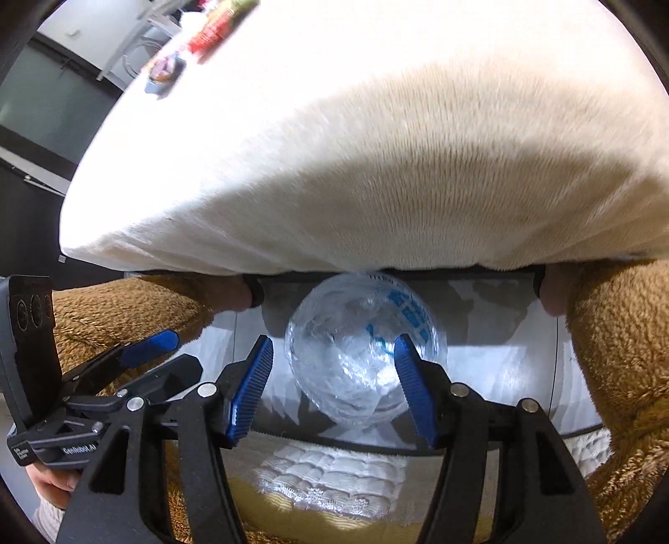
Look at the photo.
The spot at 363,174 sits 10 cm from the camera.
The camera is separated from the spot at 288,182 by 12 cm.
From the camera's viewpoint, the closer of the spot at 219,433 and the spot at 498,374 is the spot at 219,433.
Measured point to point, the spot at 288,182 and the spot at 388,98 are 6 cm apart.
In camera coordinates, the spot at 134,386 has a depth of 9 cm.
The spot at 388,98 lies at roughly 8 cm from the camera.
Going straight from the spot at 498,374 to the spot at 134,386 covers 55 cm.
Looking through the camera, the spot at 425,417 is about 7 cm away.
